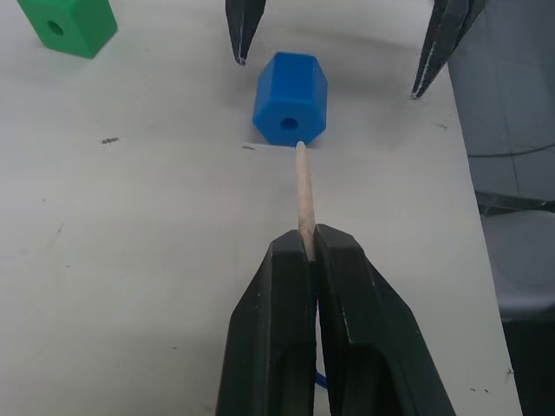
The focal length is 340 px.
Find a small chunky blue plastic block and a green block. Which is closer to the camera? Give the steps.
Small chunky blue plastic block: at (291, 90), depth ≈ 14.0 cm
Green block: at (70, 26), depth ≈ 16.6 cm
Comparison: 14.0 < 16.6
Answer: small chunky blue plastic block
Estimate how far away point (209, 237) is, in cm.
13.6
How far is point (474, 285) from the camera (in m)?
0.134
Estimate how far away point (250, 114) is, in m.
0.168
